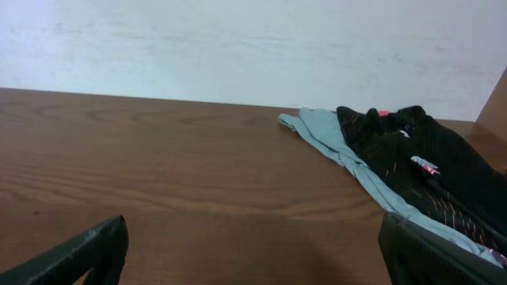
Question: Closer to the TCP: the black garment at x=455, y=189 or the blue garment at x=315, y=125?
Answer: black garment

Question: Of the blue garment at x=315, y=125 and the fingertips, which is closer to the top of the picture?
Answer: the blue garment at x=315, y=125

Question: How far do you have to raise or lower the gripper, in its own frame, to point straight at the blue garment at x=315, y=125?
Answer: down by 4.3 inches

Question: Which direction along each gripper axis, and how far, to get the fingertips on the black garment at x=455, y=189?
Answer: right by 10.7 inches, down by 5.1 inches and forward by 8.4 inches

